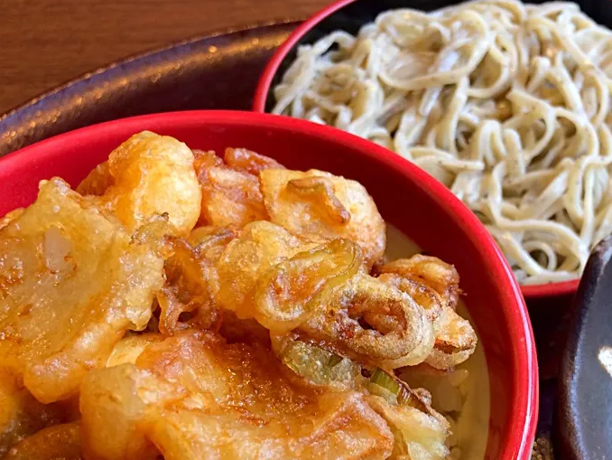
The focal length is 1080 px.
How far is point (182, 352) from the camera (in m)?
0.181
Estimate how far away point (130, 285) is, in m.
0.183
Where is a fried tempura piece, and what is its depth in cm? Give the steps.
Position in the image: (229, 424)
Opposite edges: (83, 394), (389, 454)
Apparent size = √((389 - 83)² + (454 - 394)²) = 312 px
Physical size ≈ 5.0 cm
Depth = focal length × physical size / apparent size = 1080 × 5.0 / 312 = 17.3 cm
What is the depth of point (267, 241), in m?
0.192
